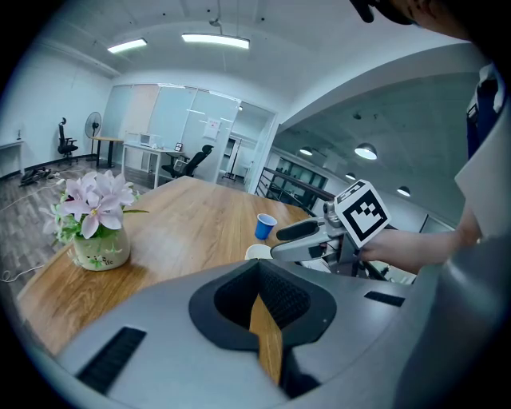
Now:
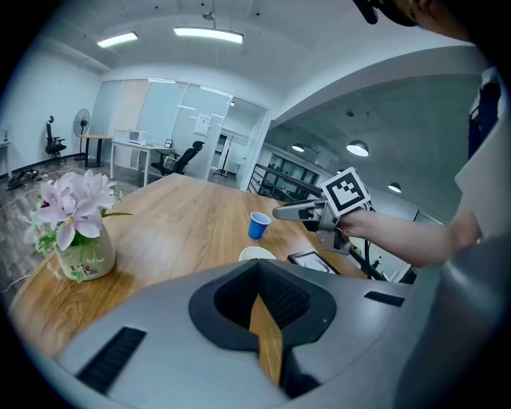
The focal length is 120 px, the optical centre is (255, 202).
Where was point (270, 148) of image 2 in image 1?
[278, 152]
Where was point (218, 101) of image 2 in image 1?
[227, 105]
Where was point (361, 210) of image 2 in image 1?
moved
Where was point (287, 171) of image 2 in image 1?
[295, 174]
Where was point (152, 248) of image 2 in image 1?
[165, 244]
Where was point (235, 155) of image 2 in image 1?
[243, 158]
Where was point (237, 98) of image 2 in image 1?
[245, 103]
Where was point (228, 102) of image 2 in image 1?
[237, 107]
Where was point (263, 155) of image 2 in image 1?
[271, 159]
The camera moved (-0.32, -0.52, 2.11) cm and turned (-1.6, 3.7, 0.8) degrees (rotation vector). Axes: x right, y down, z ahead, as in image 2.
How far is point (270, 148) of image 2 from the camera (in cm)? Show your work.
In image 1: (278, 152)
Lens distortion: small
Without the rotation = (278, 152) rotated by (1.6, -3.7, -0.8) degrees = (270, 148)
Shift in x = 270 - 270 = 0 px, too small to triangulate
Estimated depth: about 465.8 cm
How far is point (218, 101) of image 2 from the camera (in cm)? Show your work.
In image 1: (227, 105)
Lens distortion: too large to triangulate
Estimated depth: about 229.4 cm
